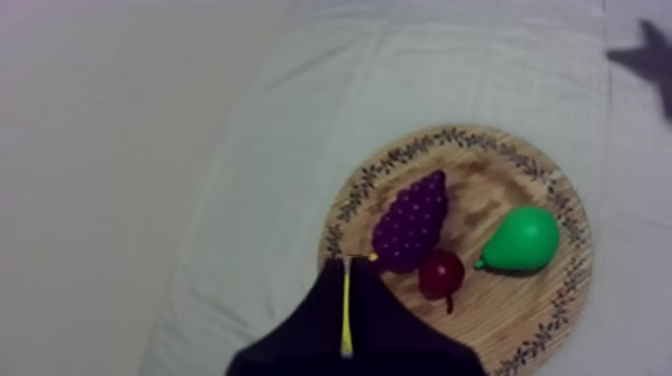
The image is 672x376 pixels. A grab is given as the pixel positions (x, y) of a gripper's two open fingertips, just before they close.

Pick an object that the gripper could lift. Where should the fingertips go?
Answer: [[512, 278], [519, 202]]

